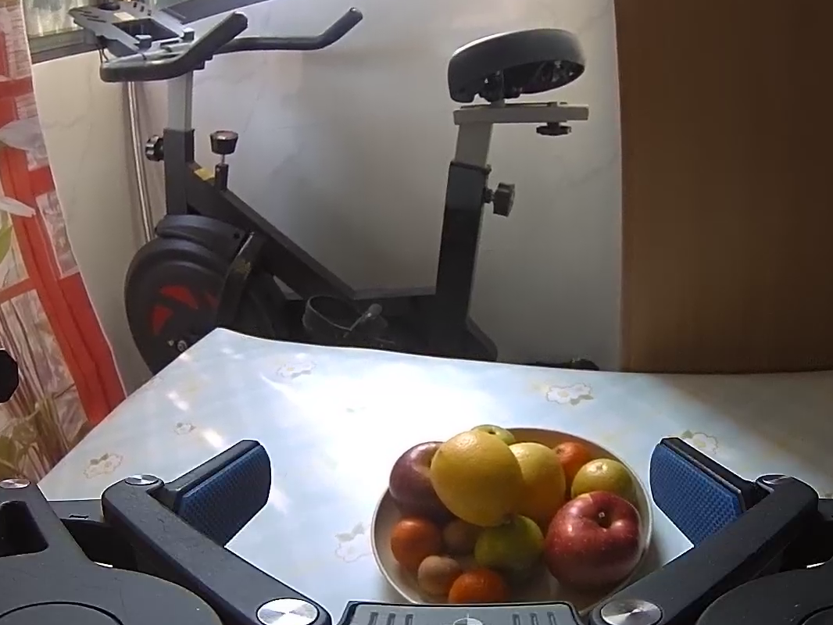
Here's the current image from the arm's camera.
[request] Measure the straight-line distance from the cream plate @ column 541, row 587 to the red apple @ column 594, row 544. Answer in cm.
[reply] roughly 6.3 cm
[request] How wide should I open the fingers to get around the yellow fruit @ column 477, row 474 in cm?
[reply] My estimate is 5.2 cm.
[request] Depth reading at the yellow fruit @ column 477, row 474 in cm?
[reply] The camera is 33.7 cm from the yellow fruit @ column 477, row 474.
